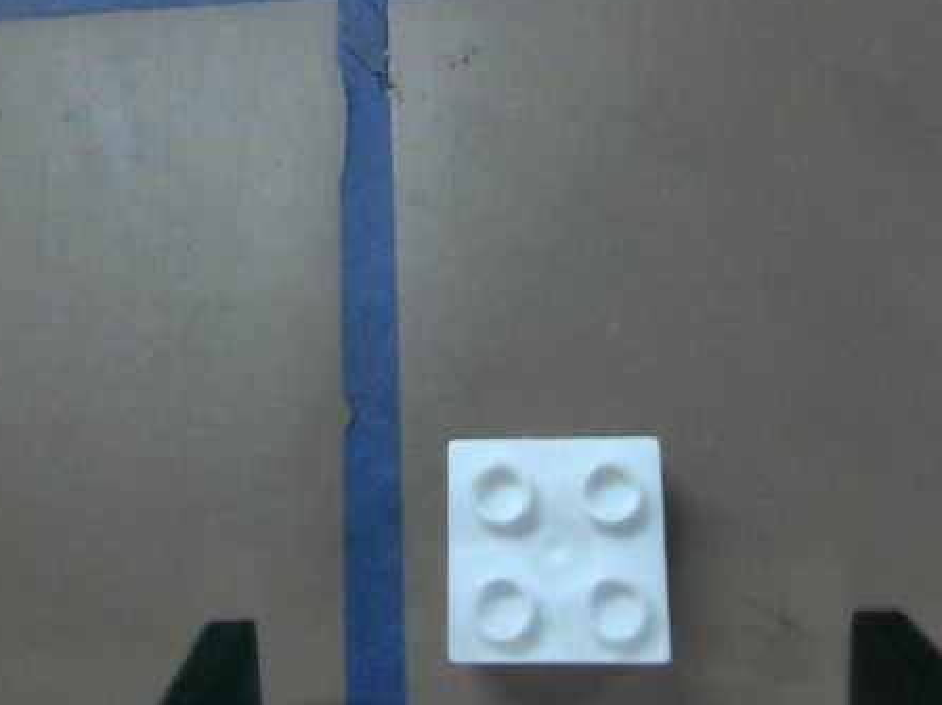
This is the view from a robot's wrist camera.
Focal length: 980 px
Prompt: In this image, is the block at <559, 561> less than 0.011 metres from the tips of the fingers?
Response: no

